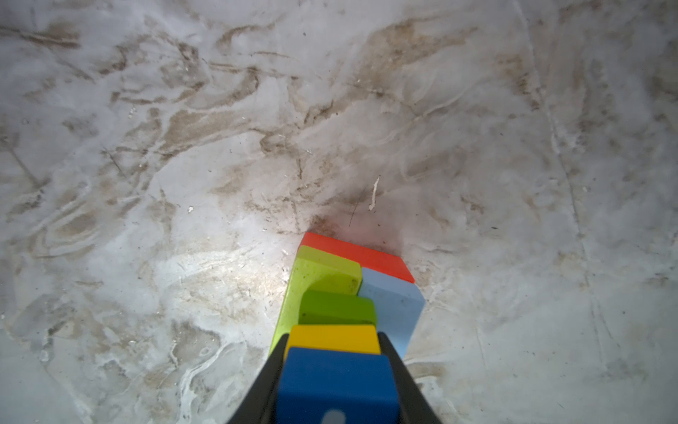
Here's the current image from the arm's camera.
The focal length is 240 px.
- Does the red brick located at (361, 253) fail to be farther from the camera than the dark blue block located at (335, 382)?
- no
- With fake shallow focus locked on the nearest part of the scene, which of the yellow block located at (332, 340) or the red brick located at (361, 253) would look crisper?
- the yellow block
